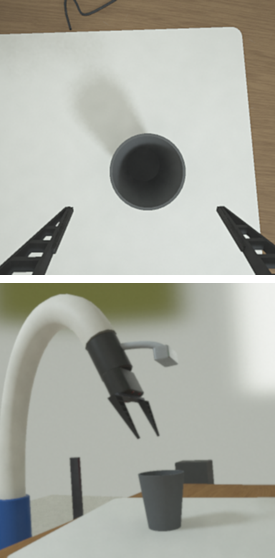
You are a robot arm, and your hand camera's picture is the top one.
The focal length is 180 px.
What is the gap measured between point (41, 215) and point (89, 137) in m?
0.14

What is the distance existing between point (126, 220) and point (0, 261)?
0.20m

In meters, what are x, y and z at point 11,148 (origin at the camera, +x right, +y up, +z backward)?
(-0.199, -0.018, -0.284)

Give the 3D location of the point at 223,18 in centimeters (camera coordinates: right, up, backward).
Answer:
(14.7, 20.3, -30.8)

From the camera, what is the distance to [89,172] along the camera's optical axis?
28.4 cm

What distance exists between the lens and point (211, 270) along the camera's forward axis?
0.28m

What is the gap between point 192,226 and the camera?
11.05 inches

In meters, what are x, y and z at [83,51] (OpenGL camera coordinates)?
(-0.089, 0.142, -0.298)

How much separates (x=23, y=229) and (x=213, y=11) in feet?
1.54

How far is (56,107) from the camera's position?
290 millimetres

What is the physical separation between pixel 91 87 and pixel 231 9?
273 mm

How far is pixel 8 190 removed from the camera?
27.9cm

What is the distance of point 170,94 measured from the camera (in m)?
0.30

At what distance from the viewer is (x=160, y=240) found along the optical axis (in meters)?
0.28

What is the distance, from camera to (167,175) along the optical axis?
240mm

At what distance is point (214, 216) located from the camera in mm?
282

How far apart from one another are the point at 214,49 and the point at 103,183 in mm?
286

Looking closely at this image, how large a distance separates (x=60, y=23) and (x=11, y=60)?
101 millimetres
